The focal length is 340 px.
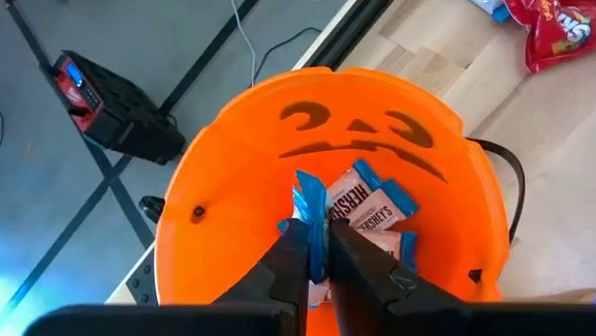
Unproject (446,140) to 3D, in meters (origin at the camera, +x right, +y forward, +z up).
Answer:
(0.068, 0.156, 0.013)

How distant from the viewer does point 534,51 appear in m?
0.251

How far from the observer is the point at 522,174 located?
0.247 m

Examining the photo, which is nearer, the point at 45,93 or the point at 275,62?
the point at 275,62

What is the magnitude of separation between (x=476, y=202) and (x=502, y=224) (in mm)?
13

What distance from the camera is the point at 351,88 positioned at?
0.178 metres

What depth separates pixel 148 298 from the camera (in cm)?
32.0

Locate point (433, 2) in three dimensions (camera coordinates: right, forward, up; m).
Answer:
(0.120, 0.303, 0.147)

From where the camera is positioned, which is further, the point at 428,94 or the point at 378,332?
the point at 428,94

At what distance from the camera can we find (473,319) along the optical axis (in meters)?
0.035

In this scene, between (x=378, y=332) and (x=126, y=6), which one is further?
(x=126, y=6)

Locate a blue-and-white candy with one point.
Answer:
(308,209)

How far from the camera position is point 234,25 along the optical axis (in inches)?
61.24

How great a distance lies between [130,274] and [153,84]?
1.542m

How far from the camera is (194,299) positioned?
19.5 centimetres

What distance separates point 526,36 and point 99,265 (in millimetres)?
1777

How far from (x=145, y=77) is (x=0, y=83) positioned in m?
1.478

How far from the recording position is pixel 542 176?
0.792ft
